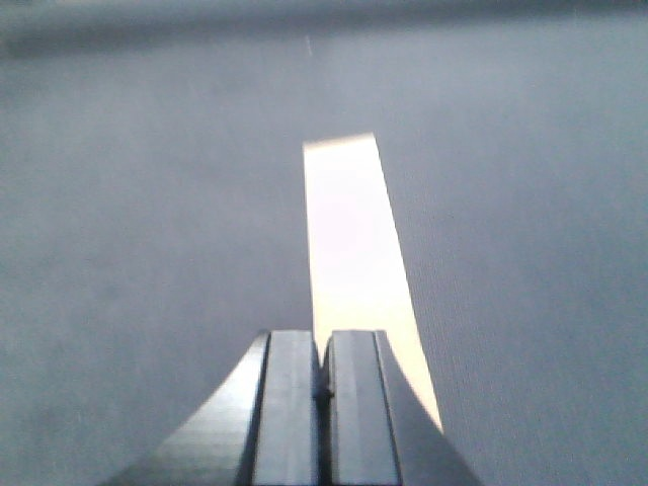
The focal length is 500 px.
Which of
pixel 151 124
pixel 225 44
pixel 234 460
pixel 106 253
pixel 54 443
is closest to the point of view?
pixel 234 460

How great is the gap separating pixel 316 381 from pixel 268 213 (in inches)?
18.02

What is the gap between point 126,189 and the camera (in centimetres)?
60.6

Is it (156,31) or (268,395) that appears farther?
(156,31)

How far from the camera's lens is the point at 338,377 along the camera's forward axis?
9.9 cm

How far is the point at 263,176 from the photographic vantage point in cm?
60.3

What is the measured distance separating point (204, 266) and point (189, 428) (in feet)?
1.401

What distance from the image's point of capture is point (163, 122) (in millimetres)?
713

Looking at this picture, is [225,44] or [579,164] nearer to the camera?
[579,164]

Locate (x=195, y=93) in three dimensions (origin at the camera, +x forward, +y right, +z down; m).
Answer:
(0.763, -0.178, -0.194)

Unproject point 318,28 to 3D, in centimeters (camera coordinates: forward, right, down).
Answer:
(85.6, 0.9, -32.8)

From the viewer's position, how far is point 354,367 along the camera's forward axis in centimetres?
10.2

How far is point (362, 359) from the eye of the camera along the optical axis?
105mm

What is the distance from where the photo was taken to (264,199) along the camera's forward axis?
1.875ft

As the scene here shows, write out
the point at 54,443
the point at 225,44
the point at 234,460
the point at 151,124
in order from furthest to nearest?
the point at 225,44 → the point at 151,124 → the point at 54,443 → the point at 234,460

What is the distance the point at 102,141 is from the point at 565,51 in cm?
68.8

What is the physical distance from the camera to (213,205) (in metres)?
0.571

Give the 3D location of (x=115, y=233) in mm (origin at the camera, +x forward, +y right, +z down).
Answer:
(550, -216, 13)

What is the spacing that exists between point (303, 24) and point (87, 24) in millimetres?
366

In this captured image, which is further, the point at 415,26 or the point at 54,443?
the point at 415,26

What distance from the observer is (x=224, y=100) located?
2.431ft

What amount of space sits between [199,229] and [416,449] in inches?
19.09

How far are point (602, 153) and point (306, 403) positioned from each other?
60.2 centimetres
